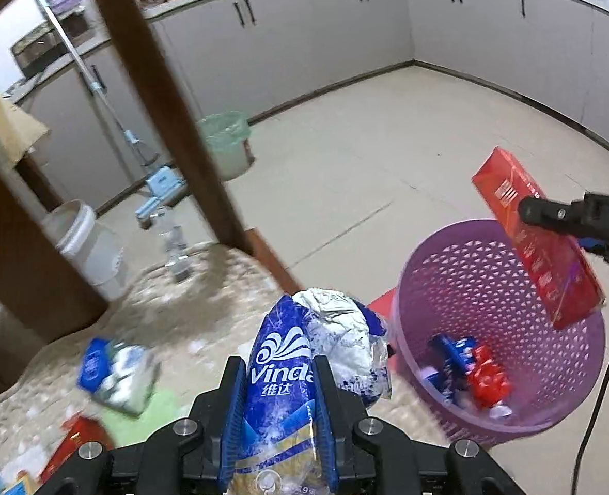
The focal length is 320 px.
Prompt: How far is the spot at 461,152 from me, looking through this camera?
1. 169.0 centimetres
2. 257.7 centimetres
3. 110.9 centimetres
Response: 3. 110.9 centimetres

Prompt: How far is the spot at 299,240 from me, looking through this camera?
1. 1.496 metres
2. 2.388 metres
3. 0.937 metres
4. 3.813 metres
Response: 3. 0.937 metres

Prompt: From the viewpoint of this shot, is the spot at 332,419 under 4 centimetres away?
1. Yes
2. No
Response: 2. No

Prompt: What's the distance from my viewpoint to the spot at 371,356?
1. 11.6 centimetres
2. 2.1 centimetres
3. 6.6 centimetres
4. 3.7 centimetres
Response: 1. 11.6 centimetres

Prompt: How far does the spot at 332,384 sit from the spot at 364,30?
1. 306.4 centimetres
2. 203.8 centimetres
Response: 2. 203.8 centimetres

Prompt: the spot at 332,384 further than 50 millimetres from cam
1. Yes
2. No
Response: 1. Yes

